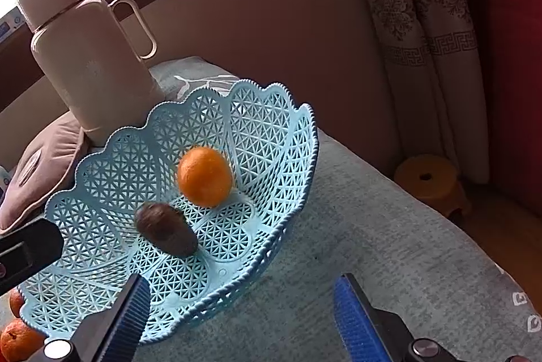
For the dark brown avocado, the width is 0.027 metres.
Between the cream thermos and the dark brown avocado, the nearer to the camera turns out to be the dark brown avocado.
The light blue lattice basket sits 0.283 metres from the camera.
